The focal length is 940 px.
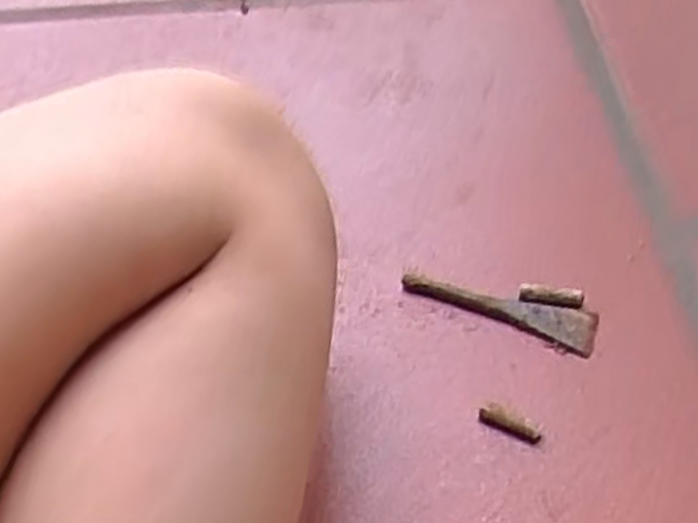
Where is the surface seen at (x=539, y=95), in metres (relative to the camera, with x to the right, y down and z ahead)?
(0.128, -0.111, 0.630)

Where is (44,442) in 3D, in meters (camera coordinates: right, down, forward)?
(-0.098, 0.058, 0.304)

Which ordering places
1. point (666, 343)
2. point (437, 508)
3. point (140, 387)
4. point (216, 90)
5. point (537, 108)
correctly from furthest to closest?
1. point (537, 108)
2. point (666, 343)
3. point (437, 508)
4. point (216, 90)
5. point (140, 387)

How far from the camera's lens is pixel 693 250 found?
20.90 inches

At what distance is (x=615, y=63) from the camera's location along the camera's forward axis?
0.745 metres

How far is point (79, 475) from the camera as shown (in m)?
0.299

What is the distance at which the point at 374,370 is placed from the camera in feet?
1.543

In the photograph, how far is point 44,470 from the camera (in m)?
0.302

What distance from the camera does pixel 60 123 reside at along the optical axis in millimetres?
338

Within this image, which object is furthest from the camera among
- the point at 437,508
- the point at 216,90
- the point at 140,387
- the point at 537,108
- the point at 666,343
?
the point at 537,108

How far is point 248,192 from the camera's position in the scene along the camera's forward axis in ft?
1.130

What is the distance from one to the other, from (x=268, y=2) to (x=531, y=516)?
0.445 meters

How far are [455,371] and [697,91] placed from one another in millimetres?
422

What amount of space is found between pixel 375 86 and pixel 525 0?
0.178 m

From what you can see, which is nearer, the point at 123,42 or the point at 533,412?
the point at 533,412

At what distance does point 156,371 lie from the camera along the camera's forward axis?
31.5cm

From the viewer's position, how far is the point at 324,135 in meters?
0.595

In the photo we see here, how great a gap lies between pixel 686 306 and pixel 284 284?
0.262 metres

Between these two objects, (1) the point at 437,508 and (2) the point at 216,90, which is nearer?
(2) the point at 216,90

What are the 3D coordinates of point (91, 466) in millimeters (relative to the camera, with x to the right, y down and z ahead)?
(-82, 65, 299)

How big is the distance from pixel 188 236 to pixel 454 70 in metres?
0.367

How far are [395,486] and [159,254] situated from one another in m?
0.169

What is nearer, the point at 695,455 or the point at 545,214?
the point at 695,455
